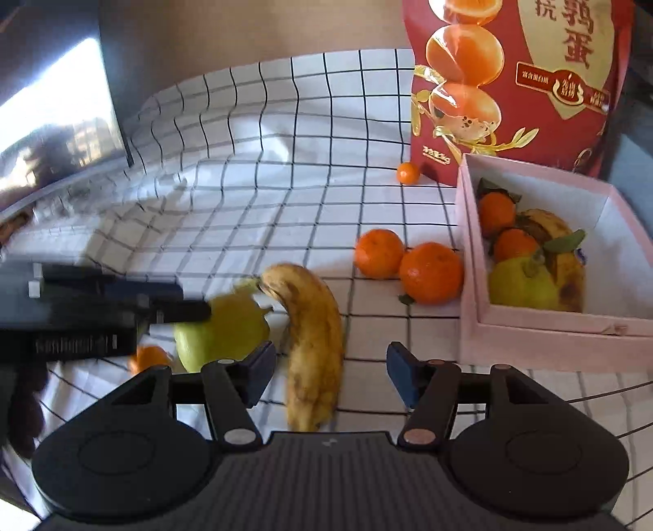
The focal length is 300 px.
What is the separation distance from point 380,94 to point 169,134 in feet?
1.04

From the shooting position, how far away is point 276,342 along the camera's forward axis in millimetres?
230

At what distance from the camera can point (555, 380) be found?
170 millimetres

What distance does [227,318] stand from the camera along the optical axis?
0.20 m

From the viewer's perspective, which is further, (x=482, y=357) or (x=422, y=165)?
(x=422, y=165)

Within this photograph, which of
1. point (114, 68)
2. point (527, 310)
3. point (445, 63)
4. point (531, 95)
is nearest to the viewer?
point (527, 310)

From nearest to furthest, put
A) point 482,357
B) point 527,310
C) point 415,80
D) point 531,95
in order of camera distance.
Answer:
point 527,310 < point 482,357 < point 531,95 < point 415,80

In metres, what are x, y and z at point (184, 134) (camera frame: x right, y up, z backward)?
(-0.219, 0.211, -0.382)

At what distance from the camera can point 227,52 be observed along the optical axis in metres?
0.33

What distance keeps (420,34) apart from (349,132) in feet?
0.53

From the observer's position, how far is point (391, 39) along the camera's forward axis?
29.5cm

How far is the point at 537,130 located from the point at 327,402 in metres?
0.32

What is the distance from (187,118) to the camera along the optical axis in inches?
14.50

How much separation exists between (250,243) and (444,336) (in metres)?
0.21

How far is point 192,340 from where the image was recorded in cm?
18.1

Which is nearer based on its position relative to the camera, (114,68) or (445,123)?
(445,123)

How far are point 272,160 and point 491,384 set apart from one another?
0.36 m

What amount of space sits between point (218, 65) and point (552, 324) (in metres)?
0.49

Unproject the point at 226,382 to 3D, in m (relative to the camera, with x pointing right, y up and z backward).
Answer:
(-0.029, -0.030, -0.078)

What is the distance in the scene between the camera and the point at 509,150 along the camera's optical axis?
26.3cm

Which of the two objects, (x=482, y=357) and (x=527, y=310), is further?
(x=482, y=357)

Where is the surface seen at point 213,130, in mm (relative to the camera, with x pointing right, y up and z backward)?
(-166, 204, -373)

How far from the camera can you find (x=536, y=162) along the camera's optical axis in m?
0.26
